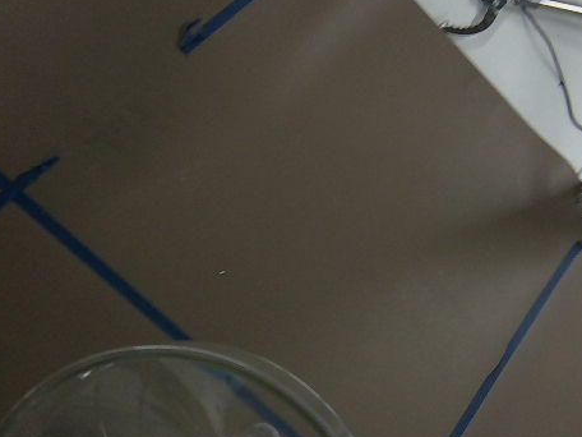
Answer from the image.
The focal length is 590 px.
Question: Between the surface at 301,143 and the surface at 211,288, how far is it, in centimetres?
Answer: 15.7 centimetres

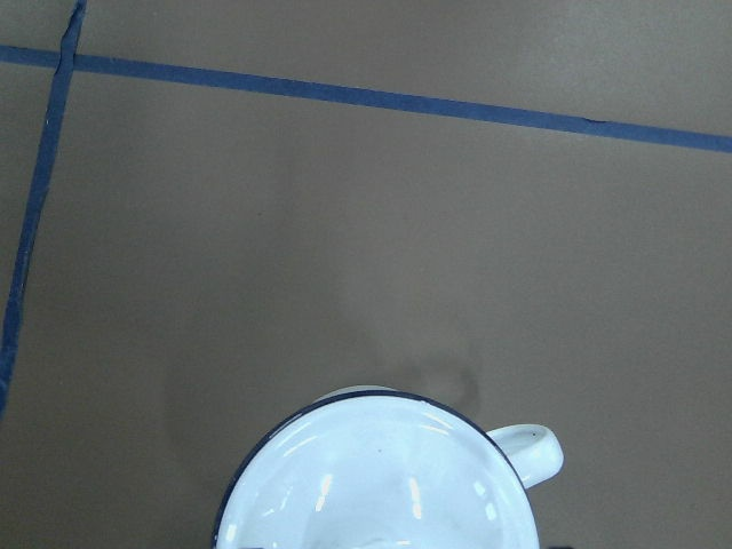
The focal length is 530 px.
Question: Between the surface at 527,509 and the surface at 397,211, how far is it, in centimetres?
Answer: 16.3 centimetres

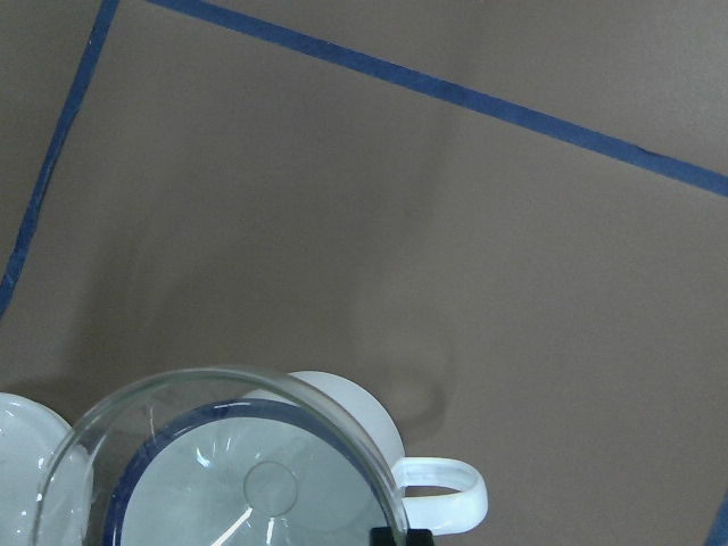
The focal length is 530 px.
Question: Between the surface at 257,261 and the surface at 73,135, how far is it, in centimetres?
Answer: 13.0 centimetres

